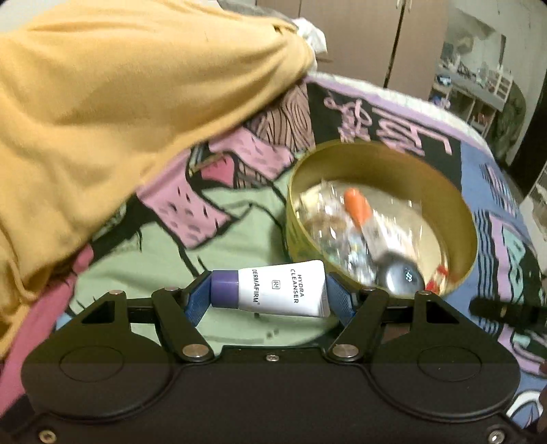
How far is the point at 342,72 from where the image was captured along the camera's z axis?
1.928m

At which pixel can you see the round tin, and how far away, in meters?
[359, 150], 0.405 meters

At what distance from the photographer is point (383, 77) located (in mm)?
1805

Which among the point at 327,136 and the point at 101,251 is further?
the point at 327,136

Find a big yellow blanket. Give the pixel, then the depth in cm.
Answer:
[120, 102], 30.3 cm

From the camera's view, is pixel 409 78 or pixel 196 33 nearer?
pixel 196 33

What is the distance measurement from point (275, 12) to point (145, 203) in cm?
86.5

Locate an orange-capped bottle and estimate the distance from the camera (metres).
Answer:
[356, 205], 0.356 metres

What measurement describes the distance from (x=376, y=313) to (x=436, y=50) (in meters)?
2.372

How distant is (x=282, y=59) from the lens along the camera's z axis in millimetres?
551

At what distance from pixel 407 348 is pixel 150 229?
0.349m

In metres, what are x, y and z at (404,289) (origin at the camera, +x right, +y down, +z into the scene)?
(0.140, 0.079, 0.233)

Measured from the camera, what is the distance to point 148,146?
374 millimetres

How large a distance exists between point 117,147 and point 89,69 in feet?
0.431

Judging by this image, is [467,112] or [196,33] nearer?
[196,33]

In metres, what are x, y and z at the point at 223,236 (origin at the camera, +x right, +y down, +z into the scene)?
(-0.064, 0.029, 0.335)

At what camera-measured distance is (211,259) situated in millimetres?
308

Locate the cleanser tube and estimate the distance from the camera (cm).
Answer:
(274, 289), 13.1 cm

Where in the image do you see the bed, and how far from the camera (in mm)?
(164, 239), 323 mm

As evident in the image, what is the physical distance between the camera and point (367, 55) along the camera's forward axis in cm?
173.7

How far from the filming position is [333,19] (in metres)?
1.627

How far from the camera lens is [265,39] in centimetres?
49.1
